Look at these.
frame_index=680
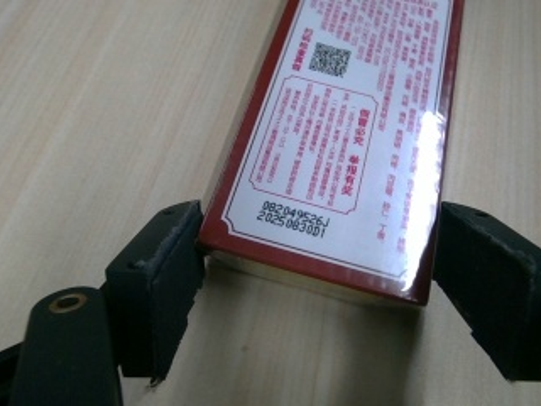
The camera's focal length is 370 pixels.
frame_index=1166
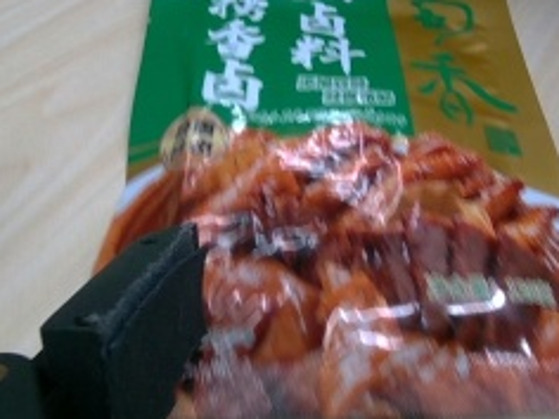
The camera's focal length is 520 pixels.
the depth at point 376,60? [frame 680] ~11.2 cm
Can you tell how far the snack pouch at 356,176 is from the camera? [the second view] ~17.1 cm
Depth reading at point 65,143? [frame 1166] ~19.7 cm
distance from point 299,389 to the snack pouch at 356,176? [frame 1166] ~7.2 cm
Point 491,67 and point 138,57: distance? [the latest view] ~14.8 cm
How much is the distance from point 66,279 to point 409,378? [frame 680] ~10.4 cm
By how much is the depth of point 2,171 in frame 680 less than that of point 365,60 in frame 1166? 8.4 cm
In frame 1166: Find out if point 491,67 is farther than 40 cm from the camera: nope
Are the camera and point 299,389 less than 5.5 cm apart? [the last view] nope
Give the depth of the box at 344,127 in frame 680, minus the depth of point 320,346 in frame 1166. -3.8 cm
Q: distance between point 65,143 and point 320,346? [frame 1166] ~12.1 cm
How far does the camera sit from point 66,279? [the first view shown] ~11.1 cm
